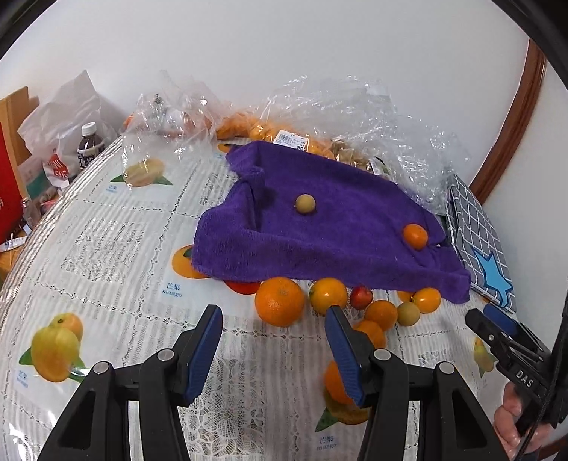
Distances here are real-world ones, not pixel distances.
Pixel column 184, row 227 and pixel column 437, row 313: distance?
0.325 meters
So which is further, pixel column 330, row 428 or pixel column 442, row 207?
pixel column 442, row 207
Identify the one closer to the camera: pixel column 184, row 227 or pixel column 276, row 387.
pixel column 276, row 387
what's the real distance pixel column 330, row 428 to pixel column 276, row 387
0.055 meters
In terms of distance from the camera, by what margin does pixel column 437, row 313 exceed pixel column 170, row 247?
0.042 meters
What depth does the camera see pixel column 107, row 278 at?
0.155 meters
